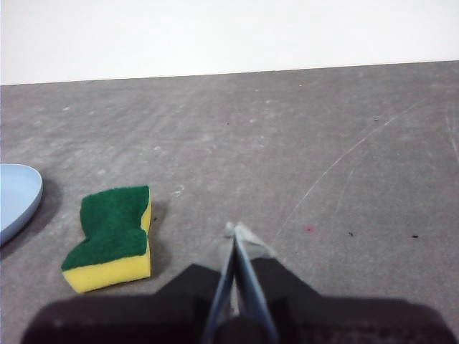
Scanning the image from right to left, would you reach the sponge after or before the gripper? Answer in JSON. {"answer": "after"}
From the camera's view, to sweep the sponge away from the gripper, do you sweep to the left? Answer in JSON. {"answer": "yes"}
